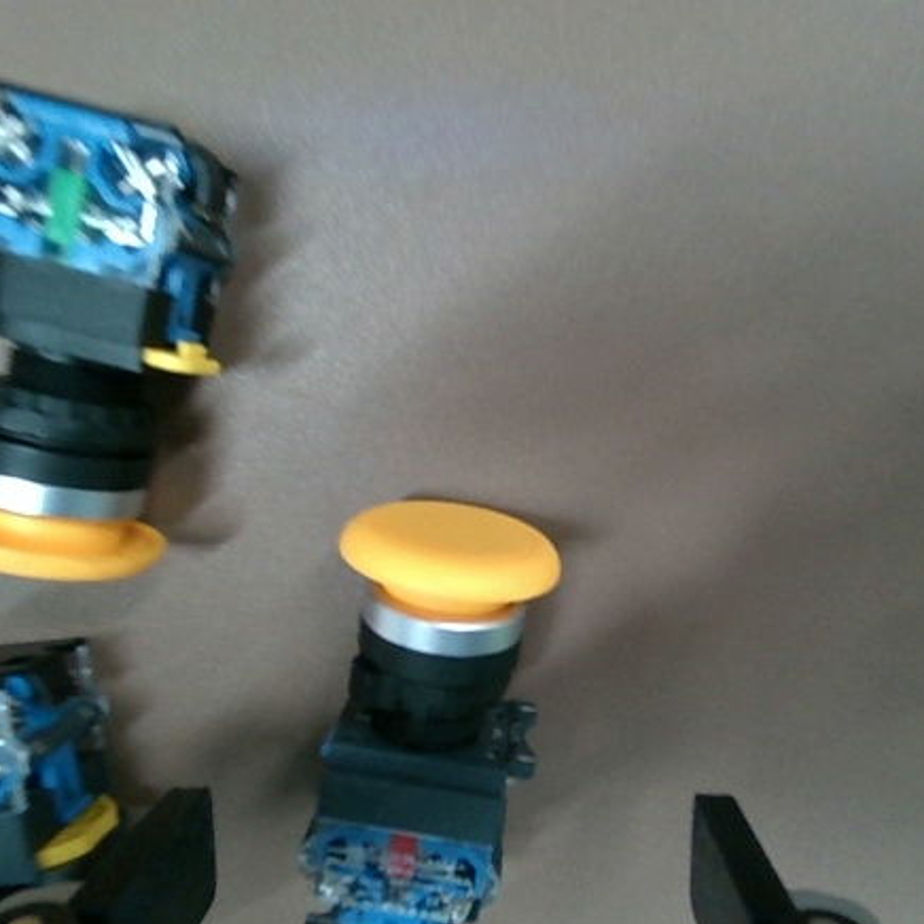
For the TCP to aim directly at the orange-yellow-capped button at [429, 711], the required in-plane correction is 0.4 cm to the left and 2.7 cm up.
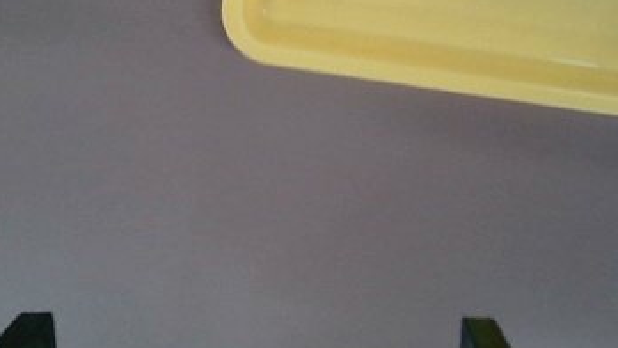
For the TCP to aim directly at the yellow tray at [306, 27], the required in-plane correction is 1.1 cm to the right and 6.0 cm up.
